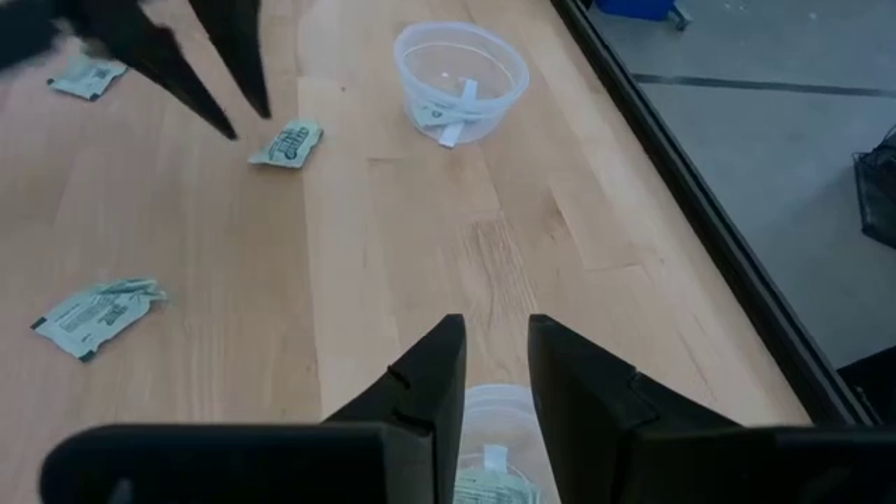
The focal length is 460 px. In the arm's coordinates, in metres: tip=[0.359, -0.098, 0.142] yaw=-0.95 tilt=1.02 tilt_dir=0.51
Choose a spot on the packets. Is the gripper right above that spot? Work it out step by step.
Packets: pixel (91, 315)
Spot straight below the gripper: (413, 471)
Error right in the image: about -0.173 m
Error up in the image: about 0.064 m
Image right, in the arm's axes = (cos(yaw), sin(yaw)) = (cos(-0.95), sin(-0.95)) = (0.582, -0.813)
Image up, in the arm's axes = (-sin(yaw), cos(yaw)) = (0.813, 0.582)
Move = error right * image right + error up * image up = -0.173 * (0.582, -0.813) + 0.064 * (0.813, 0.582) = (-0.049, 0.178) m
New position = tip + move = (0.359, -0.098) + (-0.049, 0.178) = (0.310, 0.080) m
Distance to move = sqrt((-0.049)^2 + 0.178^2) = 0.185 m
Lined up (within 0.02 m)? 0.185 >= 0.02, so no
